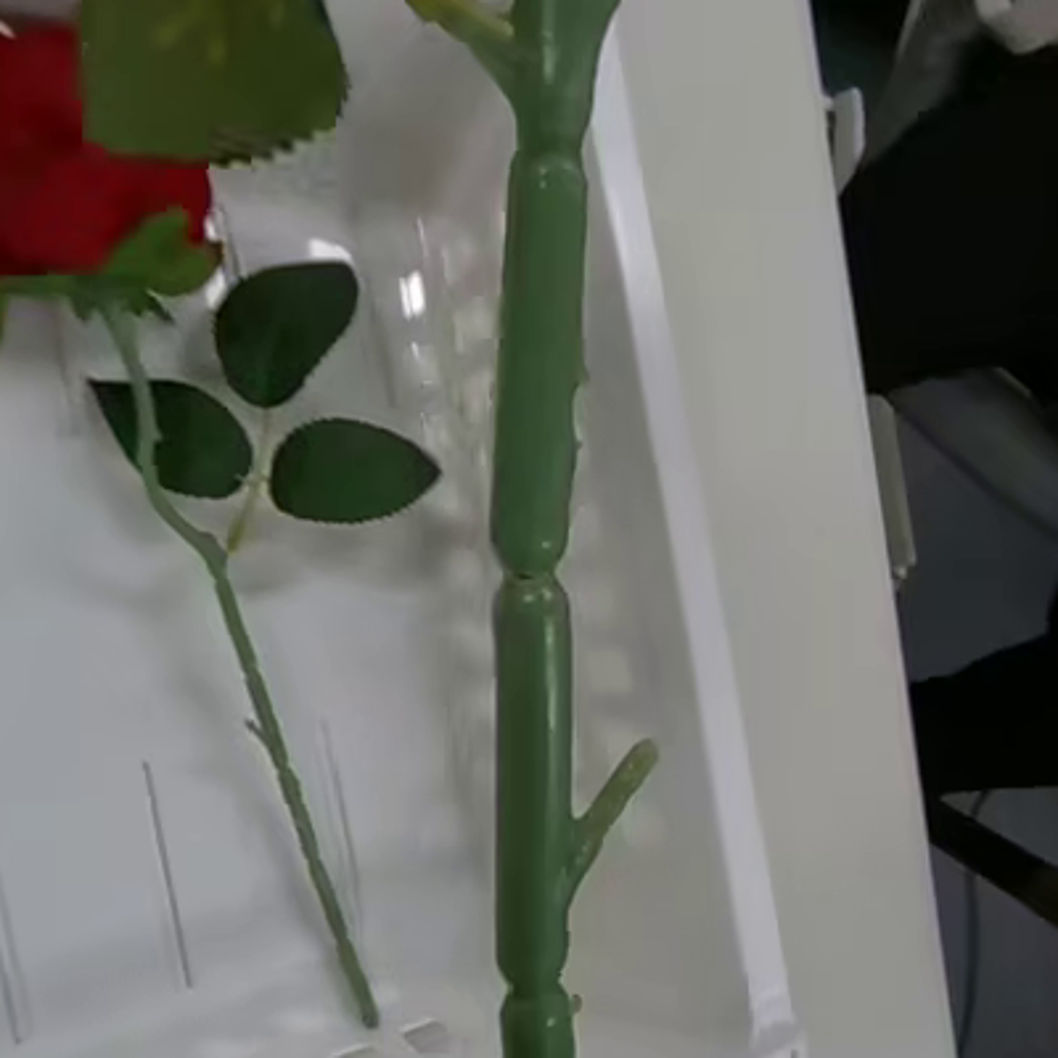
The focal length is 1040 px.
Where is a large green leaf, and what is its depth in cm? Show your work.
Position in the image: (329, 466)
Endpoints: (271, 470), (437, 470)
Span in pixels = 437 - 271 = 166 px
True span: about 5.2 cm
Depth = focal length * true span / span in pixels = 1040 * 5.2 / 166 = 32.6 cm
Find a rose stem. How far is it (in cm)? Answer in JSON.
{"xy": [540, 744], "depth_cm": 8.6}
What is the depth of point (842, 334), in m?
0.497
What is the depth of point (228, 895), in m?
0.338
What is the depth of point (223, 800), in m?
0.339
